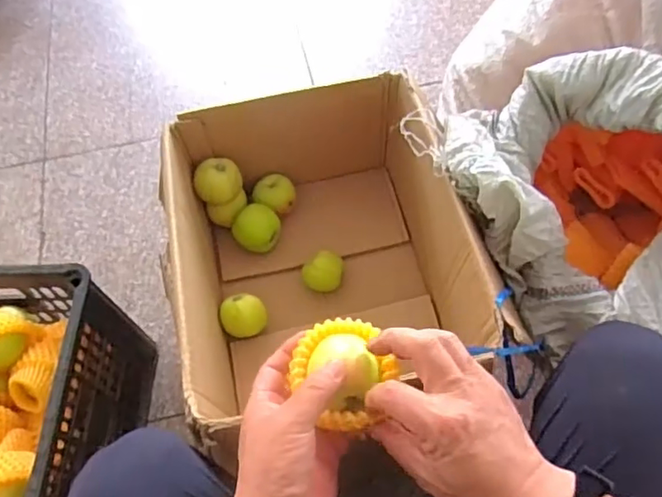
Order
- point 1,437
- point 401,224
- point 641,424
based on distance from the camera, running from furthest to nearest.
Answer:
point 401,224 > point 1,437 > point 641,424

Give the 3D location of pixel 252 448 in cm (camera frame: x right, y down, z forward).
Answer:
(-5.6, 14.3, 40.4)

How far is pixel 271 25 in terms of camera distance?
145.5 cm

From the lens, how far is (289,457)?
38.9 centimetres

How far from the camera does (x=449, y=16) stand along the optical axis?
1.441 metres

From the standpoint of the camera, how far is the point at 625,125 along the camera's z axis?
25.29 inches

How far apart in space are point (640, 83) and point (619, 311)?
249 millimetres

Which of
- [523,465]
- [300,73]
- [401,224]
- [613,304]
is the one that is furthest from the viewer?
[300,73]

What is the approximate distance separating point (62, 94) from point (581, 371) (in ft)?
4.289

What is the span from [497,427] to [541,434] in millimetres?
166

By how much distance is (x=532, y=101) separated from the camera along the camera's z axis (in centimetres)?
68.4

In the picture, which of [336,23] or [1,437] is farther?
[336,23]

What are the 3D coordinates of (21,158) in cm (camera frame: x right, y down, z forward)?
(-68.2, -19.8, 124.3)

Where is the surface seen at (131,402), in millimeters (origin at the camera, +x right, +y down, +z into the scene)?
(-323, 249, 913)

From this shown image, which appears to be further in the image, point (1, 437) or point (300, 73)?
point (300, 73)

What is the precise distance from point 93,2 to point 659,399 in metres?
1.602

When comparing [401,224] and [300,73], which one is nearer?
[401,224]

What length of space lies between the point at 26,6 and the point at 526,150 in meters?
1.445

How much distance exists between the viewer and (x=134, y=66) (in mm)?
1389

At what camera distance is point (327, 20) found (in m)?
1.444

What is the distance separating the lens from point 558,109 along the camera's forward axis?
690 mm

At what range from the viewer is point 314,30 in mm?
1425

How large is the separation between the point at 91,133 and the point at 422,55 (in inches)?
31.31
